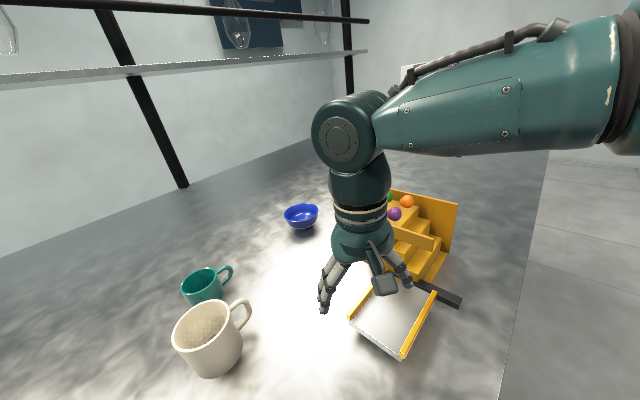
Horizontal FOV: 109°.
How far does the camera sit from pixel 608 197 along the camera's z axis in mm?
2056

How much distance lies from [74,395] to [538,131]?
2.304 feet

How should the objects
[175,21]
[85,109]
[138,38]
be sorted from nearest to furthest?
[85,109]
[138,38]
[175,21]

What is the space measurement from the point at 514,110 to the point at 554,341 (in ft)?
5.381

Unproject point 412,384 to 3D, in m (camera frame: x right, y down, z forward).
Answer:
(0.138, 0.276, 0.343)

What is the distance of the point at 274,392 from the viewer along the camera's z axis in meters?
0.356

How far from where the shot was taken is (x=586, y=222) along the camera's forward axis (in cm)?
182.0

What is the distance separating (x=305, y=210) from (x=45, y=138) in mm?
2725

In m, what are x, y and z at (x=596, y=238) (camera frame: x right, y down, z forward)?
(2.009, 0.280, 1.666)

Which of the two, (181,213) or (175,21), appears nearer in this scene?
(181,213)

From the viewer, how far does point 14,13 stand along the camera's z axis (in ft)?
5.750

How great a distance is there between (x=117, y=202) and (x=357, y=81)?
12.834 ft

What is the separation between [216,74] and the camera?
2.886 m

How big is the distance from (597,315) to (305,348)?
68.19 inches

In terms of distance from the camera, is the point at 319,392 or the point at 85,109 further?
the point at 85,109

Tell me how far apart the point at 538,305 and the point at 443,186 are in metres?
1.112

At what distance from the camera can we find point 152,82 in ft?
8.034

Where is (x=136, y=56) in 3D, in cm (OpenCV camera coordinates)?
(-184.7, -144.5, 230.8)

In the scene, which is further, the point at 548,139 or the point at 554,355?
the point at 554,355

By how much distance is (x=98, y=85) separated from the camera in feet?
7.105

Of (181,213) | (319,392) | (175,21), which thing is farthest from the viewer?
(175,21)

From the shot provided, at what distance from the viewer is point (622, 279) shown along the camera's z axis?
136.9 cm

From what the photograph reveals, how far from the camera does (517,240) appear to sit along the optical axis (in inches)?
22.28
